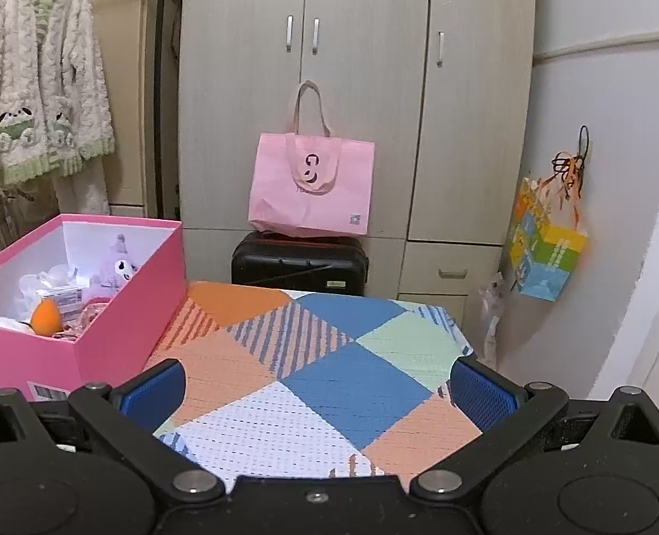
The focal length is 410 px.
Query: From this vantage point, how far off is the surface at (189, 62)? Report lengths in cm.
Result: About 100.7 centimetres
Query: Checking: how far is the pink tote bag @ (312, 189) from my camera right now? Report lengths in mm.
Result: About 1050 millimetres
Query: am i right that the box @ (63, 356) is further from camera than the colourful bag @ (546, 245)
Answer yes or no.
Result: No
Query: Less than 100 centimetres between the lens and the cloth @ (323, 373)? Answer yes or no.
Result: Yes
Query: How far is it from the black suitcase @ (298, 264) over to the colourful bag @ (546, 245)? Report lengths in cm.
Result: About 59.0 centimetres
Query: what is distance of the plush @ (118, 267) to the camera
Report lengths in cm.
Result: About 49.4 centimetres
